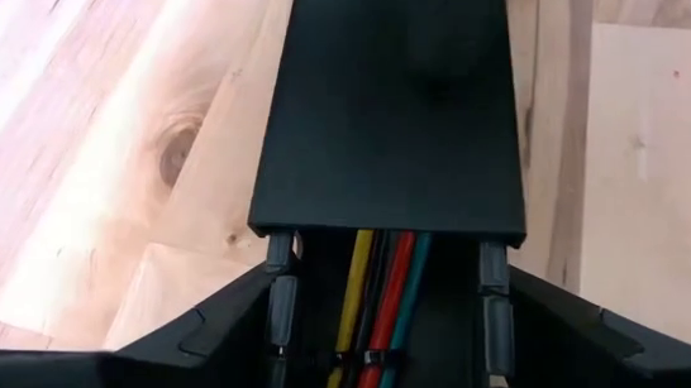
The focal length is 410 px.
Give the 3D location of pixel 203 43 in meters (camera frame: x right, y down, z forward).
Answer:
(-0.061, -0.065, 0.178)

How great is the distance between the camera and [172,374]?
0.155ft

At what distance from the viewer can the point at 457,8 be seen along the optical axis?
0.101m

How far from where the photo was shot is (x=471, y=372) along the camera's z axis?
97 millimetres

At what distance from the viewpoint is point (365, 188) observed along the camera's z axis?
8.5cm

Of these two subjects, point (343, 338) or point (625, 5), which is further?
point (625, 5)

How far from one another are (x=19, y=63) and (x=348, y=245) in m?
0.183

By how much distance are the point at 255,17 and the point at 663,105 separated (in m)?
0.160

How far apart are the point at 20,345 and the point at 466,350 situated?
0.133 meters

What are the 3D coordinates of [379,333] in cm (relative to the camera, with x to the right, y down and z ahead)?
(0.8, 3.2, 9.4)

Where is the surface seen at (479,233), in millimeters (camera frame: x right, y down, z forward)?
(26, 8, 80)

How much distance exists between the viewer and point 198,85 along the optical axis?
167 mm

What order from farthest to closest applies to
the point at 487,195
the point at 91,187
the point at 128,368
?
1. the point at 91,187
2. the point at 487,195
3. the point at 128,368

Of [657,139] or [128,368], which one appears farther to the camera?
[657,139]

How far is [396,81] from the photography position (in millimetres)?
94

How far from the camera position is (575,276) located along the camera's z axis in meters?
0.110

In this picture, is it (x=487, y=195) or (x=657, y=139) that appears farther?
(x=657, y=139)

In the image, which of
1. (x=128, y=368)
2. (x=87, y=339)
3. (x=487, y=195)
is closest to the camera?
(x=128, y=368)

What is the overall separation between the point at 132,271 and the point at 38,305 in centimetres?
3.2

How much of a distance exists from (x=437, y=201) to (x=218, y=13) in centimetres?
15.3

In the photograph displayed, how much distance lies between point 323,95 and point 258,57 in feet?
0.286

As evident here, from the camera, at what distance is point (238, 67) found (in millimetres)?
169

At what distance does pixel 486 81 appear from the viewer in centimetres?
9.2
